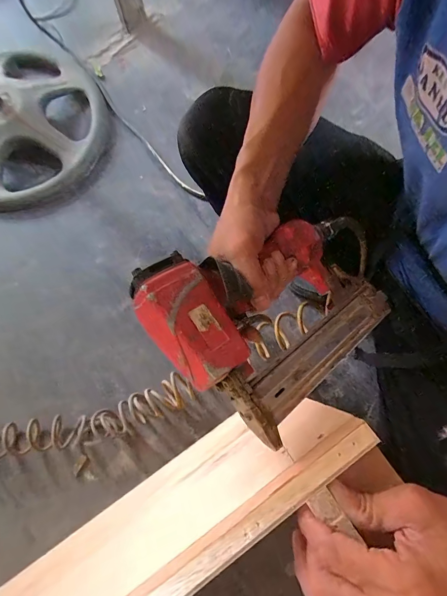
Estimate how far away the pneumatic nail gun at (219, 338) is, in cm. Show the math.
Opposite edges: (340, 217), (198, 391)
Actual span ≈ 22.0 cm
Span in the image = √((340 - 198)² + (391 - 217)²) = 225 px
Focal length ≈ 310 px
Depth = focal length × actual span / span in the image = 310 × 22.0 / 225 = 30.3 cm
